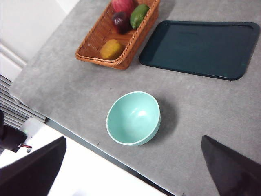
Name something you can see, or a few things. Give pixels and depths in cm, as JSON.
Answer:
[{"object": "orange-brown fruit", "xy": [111, 49], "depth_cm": 52.2}, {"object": "brown wicker basket", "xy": [94, 45], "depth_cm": 60.6}, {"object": "desk", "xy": [61, 85], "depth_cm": 62.0}, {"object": "dark rectangular plate", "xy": [199, 49], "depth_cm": 46.0}]

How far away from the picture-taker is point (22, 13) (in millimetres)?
1300

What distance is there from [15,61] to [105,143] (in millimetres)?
1280

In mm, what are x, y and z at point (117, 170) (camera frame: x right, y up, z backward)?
(-35, -156, -394)

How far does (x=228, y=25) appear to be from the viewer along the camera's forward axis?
458mm

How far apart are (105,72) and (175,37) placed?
228mm

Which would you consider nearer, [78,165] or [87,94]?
[78,165]

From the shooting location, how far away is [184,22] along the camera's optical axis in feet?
1.71

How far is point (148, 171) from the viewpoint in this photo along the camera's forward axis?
365 mm

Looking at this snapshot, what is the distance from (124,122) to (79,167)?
0.496 ft

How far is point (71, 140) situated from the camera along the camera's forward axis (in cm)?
48.6

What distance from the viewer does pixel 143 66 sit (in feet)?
1.69

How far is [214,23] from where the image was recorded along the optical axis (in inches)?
18.75

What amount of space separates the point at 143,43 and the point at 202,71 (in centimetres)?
21.4

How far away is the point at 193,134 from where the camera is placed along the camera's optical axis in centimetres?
36.6

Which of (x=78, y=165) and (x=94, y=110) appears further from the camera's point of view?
(x=94, y=110)

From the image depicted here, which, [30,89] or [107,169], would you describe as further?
[30,89]

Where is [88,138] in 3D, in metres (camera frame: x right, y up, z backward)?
(-0.116, -0.104, -0.466)
